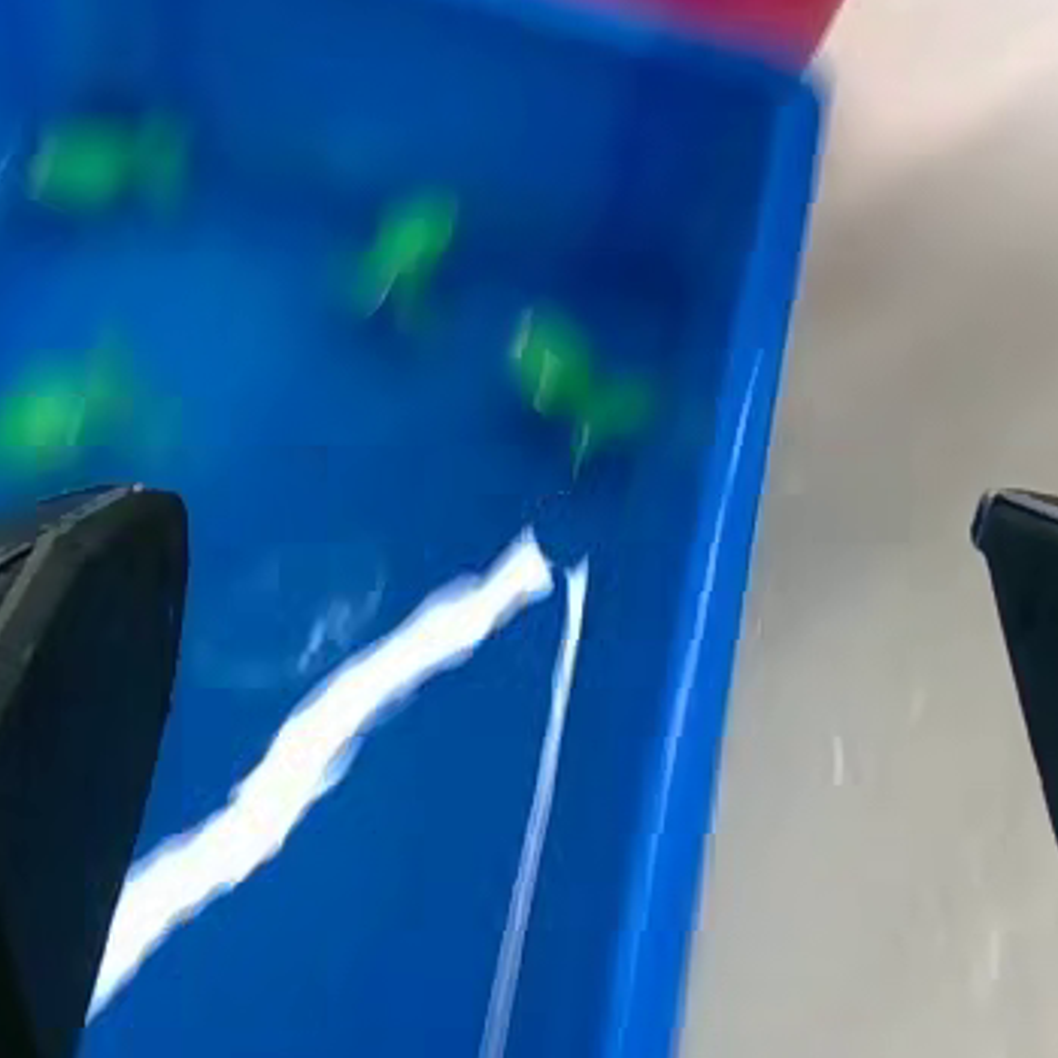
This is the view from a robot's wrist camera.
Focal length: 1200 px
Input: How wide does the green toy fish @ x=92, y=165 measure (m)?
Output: 0.024 metres.
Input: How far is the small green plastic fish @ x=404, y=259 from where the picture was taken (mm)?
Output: 294 millimetres.
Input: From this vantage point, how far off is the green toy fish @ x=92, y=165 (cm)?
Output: 28.9 centimetres.
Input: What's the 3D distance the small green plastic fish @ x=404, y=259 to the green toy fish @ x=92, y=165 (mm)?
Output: 79 millimetres.
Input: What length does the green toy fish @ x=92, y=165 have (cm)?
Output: 3.7 centimetres.
